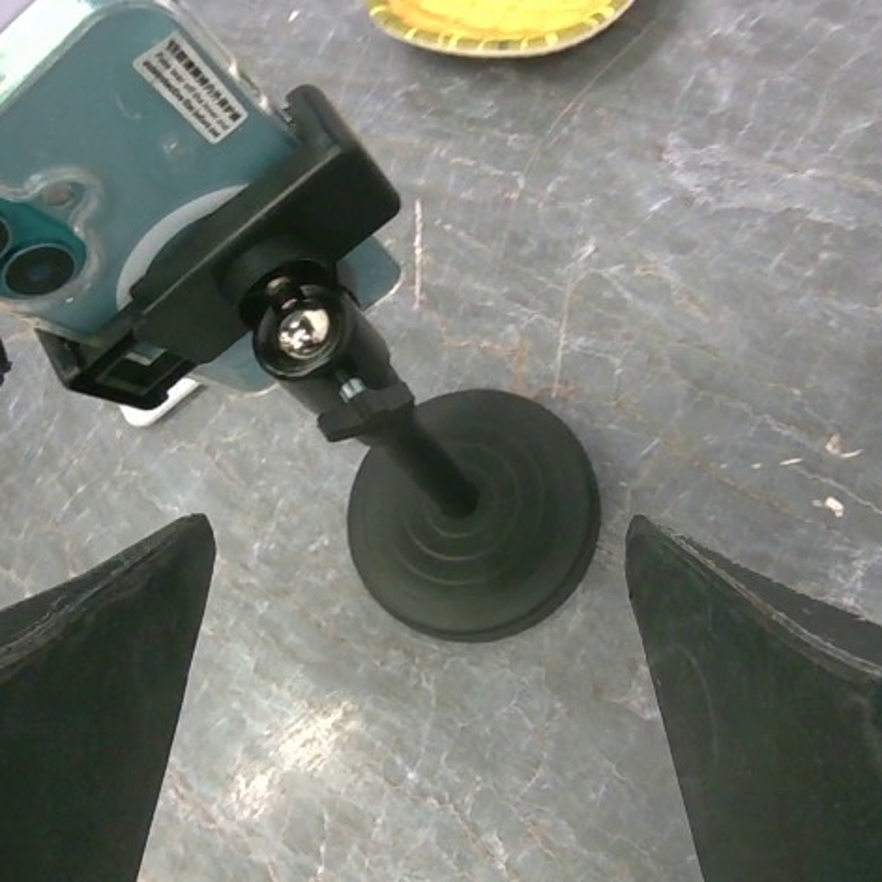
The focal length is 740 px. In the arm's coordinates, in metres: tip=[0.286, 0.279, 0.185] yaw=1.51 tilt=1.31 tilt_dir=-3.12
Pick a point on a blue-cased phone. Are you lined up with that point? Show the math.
Blue-cased phone: pixel (103, 124)
Spot straight below the gripper: (540, 651)
Offset right in the picture: about -0.043 m
Offset up in the picture: about 0.066 m
Picture right, in the arm's axes = (cos(yaw), sin(yaw)) = (cos(1.51), sin(1.51)) = (0.061, 0.998)
Picture up, in the arm's axes = (-sin(yaw), cos(yaw)) = (-0.998, 0.061)
Move = offset right * picture right + offset up * picture up = -0.043 * (0.061, 0.998) + 0.066 * (-0.998, 0.061) = (-0.068, -0.039) m
Goal = tip + move = (0.286, 0.279) + (-0.068, -0.039) = (0.218, 0.240) m
Distance to move = sqrt((-0.068)^2 + (-0.039)^2) = 0.078 m
Lined up (within 0.02 m)? 0.078 >= 0.02, so no
